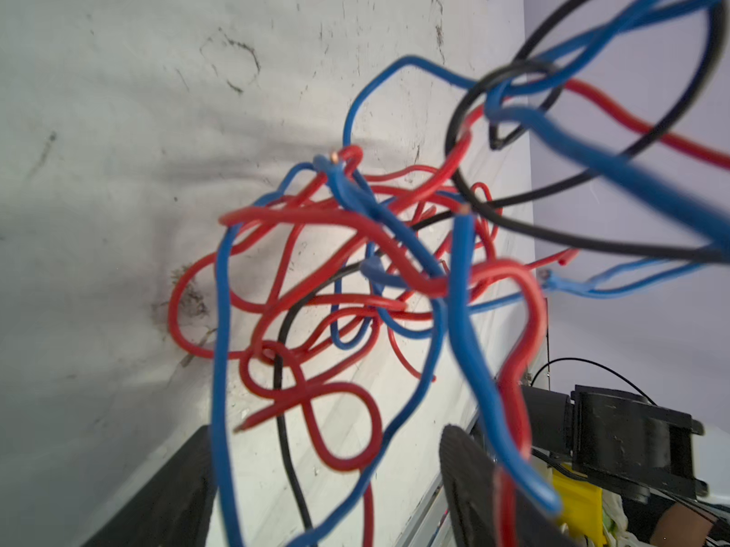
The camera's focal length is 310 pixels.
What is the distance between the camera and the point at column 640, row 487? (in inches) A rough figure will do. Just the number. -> 12
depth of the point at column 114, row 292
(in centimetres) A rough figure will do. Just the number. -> 8
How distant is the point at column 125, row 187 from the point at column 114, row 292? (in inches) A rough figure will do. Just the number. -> 1
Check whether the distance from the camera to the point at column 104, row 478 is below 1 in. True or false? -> false
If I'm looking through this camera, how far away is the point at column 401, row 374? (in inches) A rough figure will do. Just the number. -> 8
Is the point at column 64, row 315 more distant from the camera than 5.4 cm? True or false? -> true
